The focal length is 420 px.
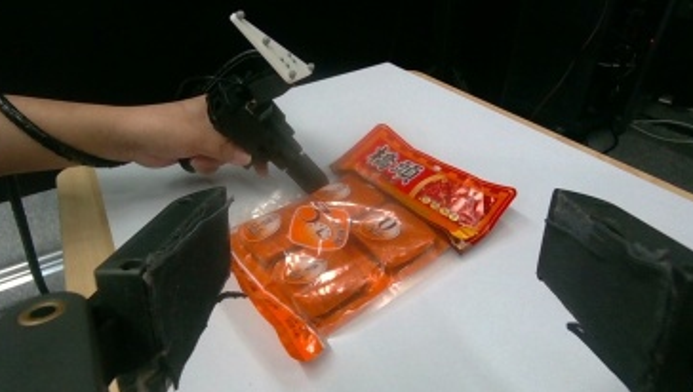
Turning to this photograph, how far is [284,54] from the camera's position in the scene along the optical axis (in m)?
0.360

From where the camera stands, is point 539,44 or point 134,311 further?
point 539,44

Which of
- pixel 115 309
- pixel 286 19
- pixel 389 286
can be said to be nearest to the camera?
pixel 115 309

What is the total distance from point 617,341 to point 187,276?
0.080 meters

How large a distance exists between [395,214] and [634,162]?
1.606m

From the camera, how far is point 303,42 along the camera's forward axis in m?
1.366

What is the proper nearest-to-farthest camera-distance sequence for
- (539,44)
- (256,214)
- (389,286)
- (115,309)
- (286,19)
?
1. (115,309)
2. (389,286)
3. (256,214)
4. (286,19)
5. (539,44)

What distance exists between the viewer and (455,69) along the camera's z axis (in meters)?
1.649

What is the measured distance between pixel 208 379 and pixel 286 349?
5.5 cm

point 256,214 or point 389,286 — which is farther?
point 256,214

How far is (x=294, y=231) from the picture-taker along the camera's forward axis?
0.363m

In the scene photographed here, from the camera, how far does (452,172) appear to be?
16.01 inches

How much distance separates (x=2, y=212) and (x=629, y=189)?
5.949 feet

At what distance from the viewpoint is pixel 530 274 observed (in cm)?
34.1

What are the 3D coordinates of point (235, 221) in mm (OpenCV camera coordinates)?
(-110, 25, 409)

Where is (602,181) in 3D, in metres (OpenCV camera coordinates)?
(0.273, -0.015, 0.441)

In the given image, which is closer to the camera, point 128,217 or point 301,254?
point 301,254

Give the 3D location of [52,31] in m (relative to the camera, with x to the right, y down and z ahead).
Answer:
(-0.710, -0.398, 0.985)

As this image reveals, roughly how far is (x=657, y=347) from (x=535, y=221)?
0.350 metres

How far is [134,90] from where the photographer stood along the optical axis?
3.737 feet

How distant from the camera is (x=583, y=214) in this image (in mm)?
83

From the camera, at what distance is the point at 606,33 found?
1.367 m

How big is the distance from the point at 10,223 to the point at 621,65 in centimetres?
228.5
